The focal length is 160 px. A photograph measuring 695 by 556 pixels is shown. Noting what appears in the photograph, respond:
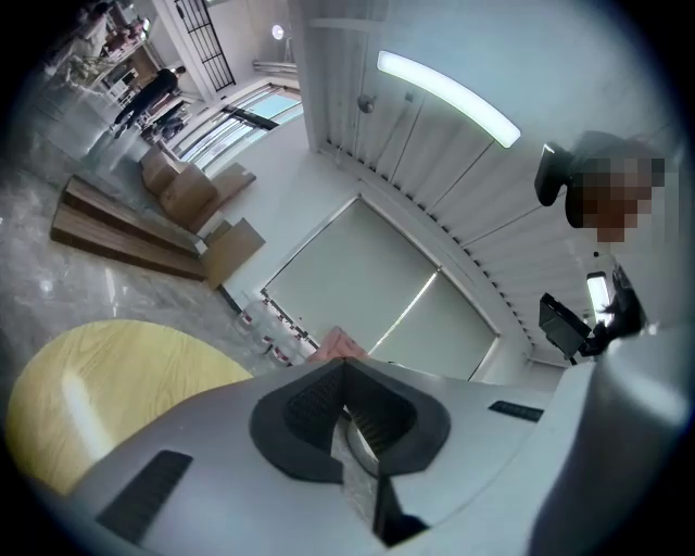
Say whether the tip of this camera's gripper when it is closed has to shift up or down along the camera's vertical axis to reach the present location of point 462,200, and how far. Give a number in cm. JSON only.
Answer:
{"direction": "up", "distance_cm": 92.9}

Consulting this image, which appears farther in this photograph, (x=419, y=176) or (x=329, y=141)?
(x=329, y=141)

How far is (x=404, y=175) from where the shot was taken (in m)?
1.857

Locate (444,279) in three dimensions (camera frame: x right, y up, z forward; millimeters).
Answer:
(1512, -24, 2237)

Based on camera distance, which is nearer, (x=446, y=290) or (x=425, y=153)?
(x=425, y=153)

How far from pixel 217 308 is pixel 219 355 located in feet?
5.507

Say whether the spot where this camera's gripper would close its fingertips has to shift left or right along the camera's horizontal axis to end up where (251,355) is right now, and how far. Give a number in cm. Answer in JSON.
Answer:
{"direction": "left", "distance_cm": 97.9}

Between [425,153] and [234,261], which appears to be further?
[234,261]

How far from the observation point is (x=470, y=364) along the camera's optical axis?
2044 millimetres

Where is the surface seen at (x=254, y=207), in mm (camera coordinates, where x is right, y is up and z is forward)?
(-1311, 1031, 2124)

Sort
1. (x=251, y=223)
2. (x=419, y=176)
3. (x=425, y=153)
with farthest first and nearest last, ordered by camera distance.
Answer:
(x=251, y=223)
(x=419, y=176)
(x=425, y=153)

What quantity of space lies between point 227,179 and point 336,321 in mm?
2642

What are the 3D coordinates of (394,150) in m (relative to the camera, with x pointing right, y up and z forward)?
(0.610, 1.542, 1.634)

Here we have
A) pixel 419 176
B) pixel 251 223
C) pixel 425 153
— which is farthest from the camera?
pixel 251 223

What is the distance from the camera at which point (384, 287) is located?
2.189m

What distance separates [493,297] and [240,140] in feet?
19.314

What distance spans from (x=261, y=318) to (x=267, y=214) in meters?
1.433

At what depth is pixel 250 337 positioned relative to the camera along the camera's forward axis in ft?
5.496

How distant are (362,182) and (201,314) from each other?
2644 millimetres

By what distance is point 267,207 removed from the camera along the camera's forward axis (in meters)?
2.134

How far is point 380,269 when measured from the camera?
2.225m

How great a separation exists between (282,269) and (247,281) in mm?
505

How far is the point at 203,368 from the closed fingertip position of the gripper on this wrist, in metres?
0.422

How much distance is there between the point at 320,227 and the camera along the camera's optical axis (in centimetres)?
223.3

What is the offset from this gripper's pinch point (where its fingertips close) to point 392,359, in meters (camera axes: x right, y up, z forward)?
(0.646, -1.056, 1.919)

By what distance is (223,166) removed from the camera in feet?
7.281

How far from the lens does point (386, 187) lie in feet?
7.054
